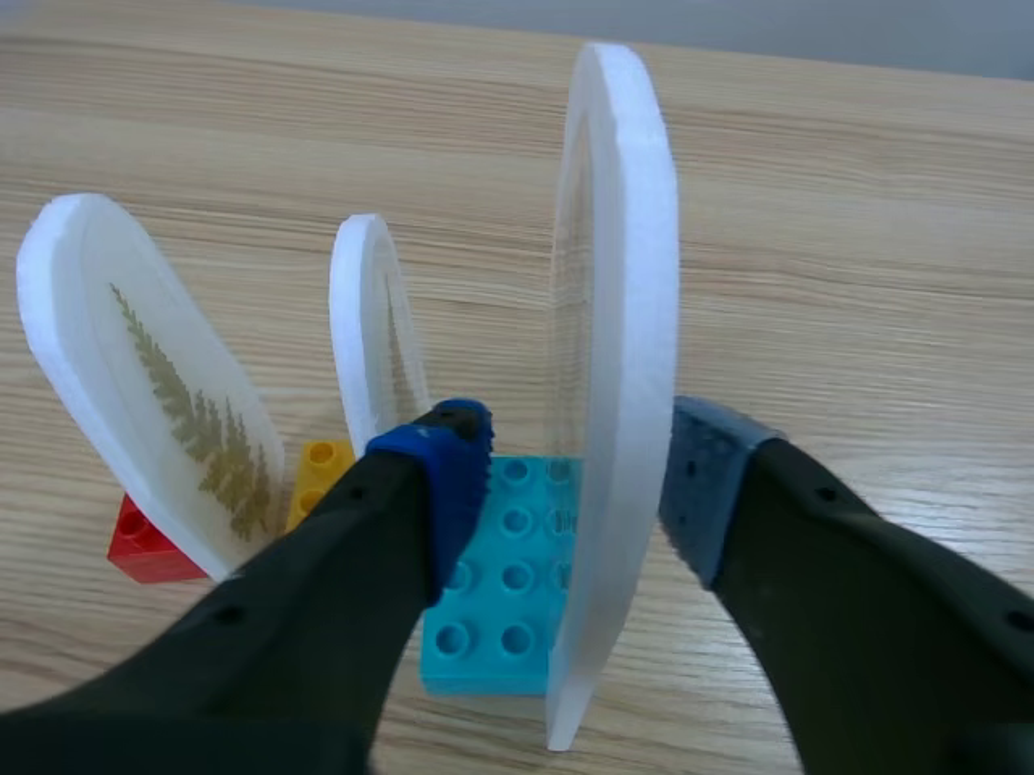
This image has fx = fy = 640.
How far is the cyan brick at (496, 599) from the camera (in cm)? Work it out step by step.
Real span ~ 5.9 cm
Opposite edges: (476, 693), (529, 455)
Apparent span = sqrt((529 - 476)**2 + (693 - 455)**2) = 244 px
Depth = focal length * real span / apparent span = 640 * 5.9 / 244 = 15.5 cm
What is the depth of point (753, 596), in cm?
10.9
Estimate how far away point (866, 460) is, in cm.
21.7
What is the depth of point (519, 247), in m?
0.273
